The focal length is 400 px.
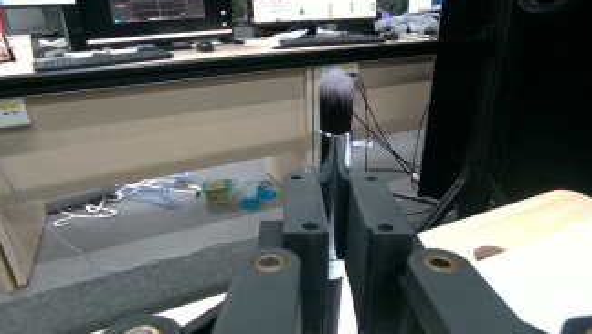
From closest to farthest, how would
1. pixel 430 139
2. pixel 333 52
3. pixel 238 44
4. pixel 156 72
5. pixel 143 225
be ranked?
pixel 156 72, pixel 333 52, pixel 430 139, pixel 238 44, pixel 143 225

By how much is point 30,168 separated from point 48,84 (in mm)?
584

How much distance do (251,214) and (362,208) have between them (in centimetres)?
174.0

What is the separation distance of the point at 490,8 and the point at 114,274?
1538mm

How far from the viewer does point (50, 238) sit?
5.381 feet

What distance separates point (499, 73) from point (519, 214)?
833mm

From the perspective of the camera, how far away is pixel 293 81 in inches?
59.32

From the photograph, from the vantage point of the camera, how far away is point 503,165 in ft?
4.500

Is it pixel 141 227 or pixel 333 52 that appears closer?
pixel 333 52

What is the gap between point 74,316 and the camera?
48.46 inches

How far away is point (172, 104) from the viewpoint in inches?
53.38

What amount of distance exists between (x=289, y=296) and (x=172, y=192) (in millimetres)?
2042

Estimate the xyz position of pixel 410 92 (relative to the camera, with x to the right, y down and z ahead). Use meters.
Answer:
(0.493, -0.323, 1.713)

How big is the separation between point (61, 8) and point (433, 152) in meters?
3.474

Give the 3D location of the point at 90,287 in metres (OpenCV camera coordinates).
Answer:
(-0.711, 0.417, 1.360)

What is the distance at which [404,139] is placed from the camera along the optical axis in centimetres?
184.2

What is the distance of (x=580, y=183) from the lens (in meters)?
1.159

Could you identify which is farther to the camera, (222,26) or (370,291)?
(222,26)

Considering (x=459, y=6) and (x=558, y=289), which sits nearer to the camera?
(x=558, y=289)

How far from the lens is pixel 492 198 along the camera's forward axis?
1.406 metres

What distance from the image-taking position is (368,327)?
0.273 ft

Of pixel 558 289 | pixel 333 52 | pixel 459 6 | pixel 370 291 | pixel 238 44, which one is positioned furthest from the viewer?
pixel 238 44

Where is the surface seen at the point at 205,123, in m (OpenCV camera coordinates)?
(-0.325, -0.158, 1.433)
